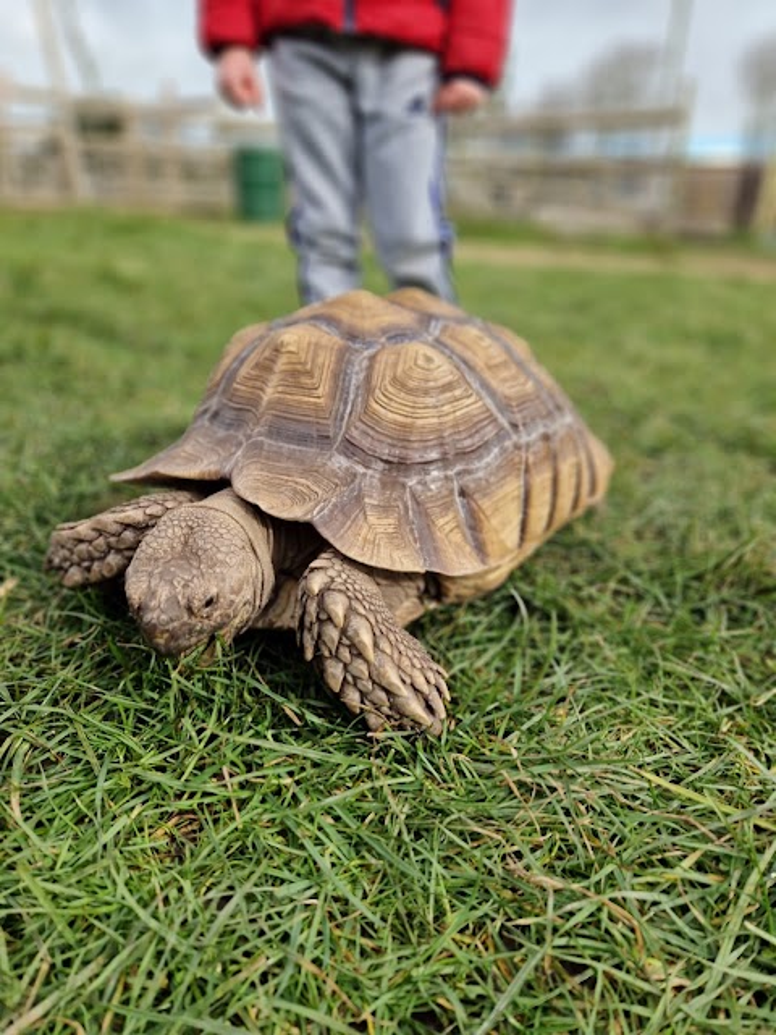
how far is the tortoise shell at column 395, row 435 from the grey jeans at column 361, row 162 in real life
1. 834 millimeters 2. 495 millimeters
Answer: 1
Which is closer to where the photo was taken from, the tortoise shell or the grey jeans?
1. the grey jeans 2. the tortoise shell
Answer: 2
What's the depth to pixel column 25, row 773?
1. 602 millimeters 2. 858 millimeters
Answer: 2
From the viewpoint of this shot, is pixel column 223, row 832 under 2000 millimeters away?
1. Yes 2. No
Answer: 1
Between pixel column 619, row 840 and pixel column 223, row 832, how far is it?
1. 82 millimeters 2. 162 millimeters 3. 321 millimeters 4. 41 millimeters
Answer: 3
